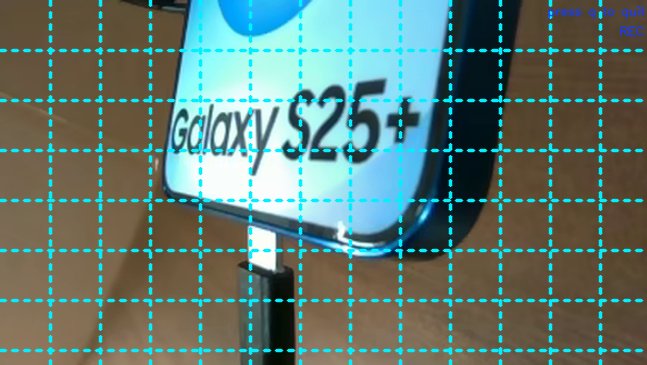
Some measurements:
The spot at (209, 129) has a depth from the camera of 3.6 inches.
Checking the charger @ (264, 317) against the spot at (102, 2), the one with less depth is the charger @ (264, 317).
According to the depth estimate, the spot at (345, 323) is 17.7 inches from the camera.
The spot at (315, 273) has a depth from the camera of 19.7 inches.
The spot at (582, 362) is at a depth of 12.0 inches.
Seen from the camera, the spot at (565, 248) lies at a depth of 13.3 inches.
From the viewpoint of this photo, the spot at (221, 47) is 3.7 inches away.
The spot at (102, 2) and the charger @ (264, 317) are 32.8 inches apart.
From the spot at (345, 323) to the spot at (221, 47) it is 15.1 inches.
